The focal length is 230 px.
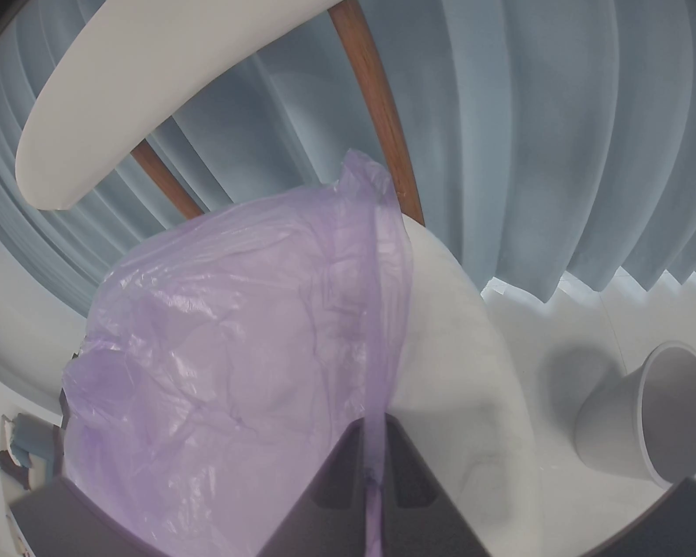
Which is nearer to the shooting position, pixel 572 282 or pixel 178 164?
pixel 178 164

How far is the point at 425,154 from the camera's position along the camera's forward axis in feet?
1.06

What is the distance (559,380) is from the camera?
0.35 m

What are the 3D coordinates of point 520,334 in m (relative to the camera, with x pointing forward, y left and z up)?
(0.454, -0.422, -0.132)

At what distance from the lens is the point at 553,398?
1.093 feet

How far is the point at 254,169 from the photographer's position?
350 millimetres

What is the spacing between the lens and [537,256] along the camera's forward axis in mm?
387

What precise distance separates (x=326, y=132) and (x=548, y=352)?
633 mm

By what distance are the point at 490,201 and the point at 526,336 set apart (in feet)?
1.16

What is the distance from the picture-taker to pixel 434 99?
0.786 ft

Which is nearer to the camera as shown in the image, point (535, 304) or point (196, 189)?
point (196, 189)

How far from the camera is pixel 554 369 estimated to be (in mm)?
368

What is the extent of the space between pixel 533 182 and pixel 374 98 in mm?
319

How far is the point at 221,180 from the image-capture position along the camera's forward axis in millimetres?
354

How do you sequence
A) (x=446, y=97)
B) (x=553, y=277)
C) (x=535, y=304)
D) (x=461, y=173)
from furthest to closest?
(x=535, y=304)
(x=553, y=277)
(x=461, y=173)
(x=446, y=97)

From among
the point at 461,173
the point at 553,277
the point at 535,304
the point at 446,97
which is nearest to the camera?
the point at 446,97

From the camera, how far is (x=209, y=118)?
0.28m

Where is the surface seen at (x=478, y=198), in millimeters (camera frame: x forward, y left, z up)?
(305, -194, 126)

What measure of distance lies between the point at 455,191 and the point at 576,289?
0.51 metres

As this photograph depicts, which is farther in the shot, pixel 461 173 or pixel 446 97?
pixel 461 173

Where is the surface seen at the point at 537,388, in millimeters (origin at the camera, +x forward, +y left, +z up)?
(363, -416, -237)

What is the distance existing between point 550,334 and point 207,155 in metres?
0.80

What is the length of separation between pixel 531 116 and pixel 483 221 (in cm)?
19.3
